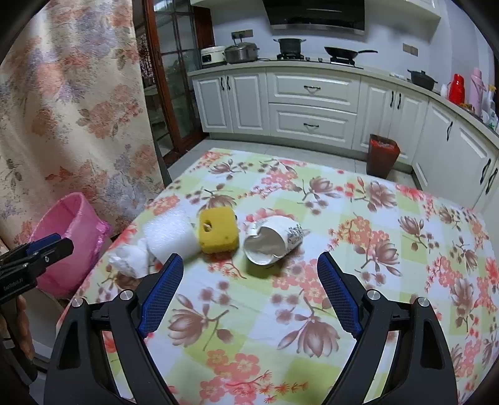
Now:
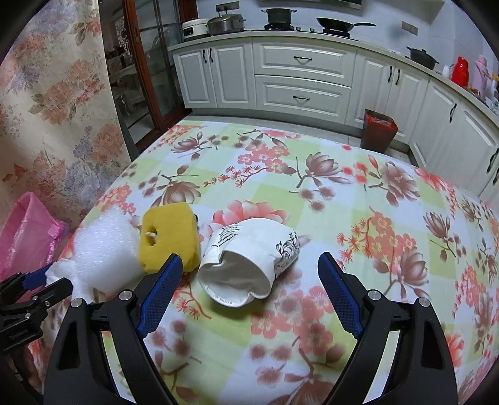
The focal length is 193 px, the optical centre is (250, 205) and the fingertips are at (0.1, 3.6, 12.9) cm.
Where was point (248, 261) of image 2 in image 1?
[275, 233]
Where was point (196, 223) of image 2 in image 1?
[236, 221]
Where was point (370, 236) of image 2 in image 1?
[352, 230]
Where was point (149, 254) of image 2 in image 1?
[207, 236]
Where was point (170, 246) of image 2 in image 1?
[221, 232]
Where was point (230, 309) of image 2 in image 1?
[260, 269]
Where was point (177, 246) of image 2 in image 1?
[226, 232]
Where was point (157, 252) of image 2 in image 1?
[212, 236]
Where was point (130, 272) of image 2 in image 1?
[190, 248]
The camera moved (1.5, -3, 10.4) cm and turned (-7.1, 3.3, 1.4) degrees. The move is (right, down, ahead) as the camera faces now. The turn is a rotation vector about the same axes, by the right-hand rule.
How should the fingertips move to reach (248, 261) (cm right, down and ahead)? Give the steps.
Same point in image 1: (275, 233)
Lens distortion: small
Without the rotation = (275, 233) rotated by (7.1, -3.3, -1.4) degrees = (264, 208)
Disparity in y = 208 - 261 = -53 px
Pixels from centre = 208 - 205 = 3 px
Depth = (focal length * move down - pixels from centre * move ahead) / disparity = (193 * (-3) - 3 * 10.4) / (-53) = (-579 - 31.2) / (-53) = -610.2 / (-53) = 11.5 cm
Right of the camera = (x - centre x) * depth / focal length = (248 - 250) * 11.5 / 193 = -0.1 cm
Down from the camera = (y - centre y) * depth / focal length = (261 - 205) * 11.5 / 193 = 3.3 cm
Offset = (right, down, depth) - fingertips = (-0.1, 3.3, 11.5) - (0.1, 3.6, 12.9) = (-0.2, -0.3, -1.4) cm
Between the fingers? yes
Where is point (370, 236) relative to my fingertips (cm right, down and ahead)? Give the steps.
Same point in image 1: (352, 230)
Lens distortion: too large to triangulate
Estimated depth ≈ 17.2 cm
Right of the camera ≈ 12.5 cm
Down from the camera ≈ 3.2 cm
Offset = (right, down, depth) - fingertips = (12.5, 3.2, 17.2) - (0.1, 3.6, 12.9) = (12.4, -0.4, 4.3) cm
Between the fingers? no
